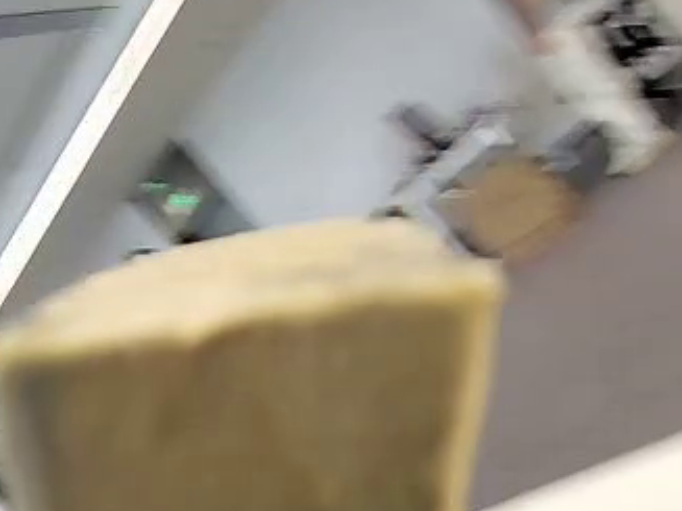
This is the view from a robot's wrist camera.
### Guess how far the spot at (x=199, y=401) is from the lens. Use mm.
Roughly 46mm

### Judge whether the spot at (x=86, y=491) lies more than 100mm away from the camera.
No

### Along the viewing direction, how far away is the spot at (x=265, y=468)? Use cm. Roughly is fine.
Roughly 5cm

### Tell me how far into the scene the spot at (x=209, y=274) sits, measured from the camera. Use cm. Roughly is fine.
Roughly 6cm

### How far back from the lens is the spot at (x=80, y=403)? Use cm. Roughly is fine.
Roughly 5cm

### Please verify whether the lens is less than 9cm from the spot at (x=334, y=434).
Yes

